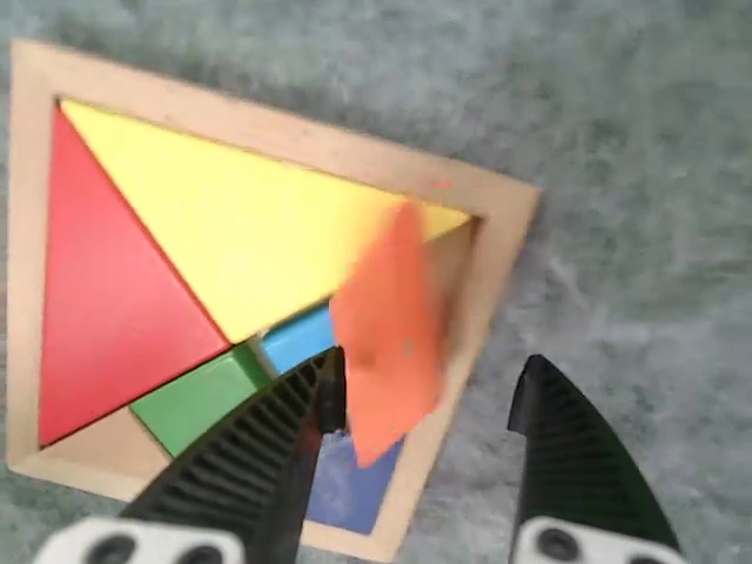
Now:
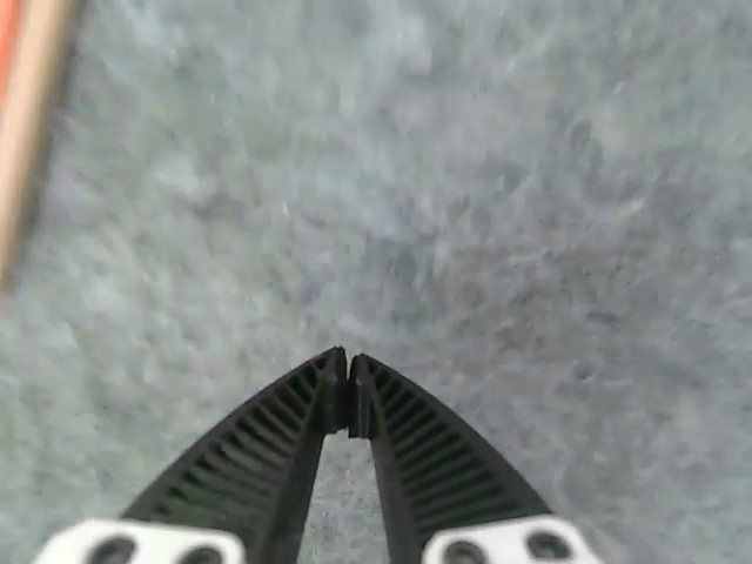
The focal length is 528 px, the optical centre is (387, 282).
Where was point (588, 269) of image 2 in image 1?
out of view
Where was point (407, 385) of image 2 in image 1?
on the gripper
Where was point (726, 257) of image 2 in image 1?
out of view
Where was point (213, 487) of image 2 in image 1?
on the gripper
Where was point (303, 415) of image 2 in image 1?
on the gripper
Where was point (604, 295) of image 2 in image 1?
out of view
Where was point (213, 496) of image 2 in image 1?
on the gripper
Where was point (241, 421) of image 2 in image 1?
on the gripper
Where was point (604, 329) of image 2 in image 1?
out of view
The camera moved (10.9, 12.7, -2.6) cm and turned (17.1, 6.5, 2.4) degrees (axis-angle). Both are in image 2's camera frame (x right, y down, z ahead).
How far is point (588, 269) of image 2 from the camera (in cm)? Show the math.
Match in image 1: out of view, so can't triangulate
Estimated depth ≈ 17.6 cm
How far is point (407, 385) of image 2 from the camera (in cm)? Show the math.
Match in image 1: it moves with the camera, so can't triangulate
Estimated depth ≈ 11.6 cm
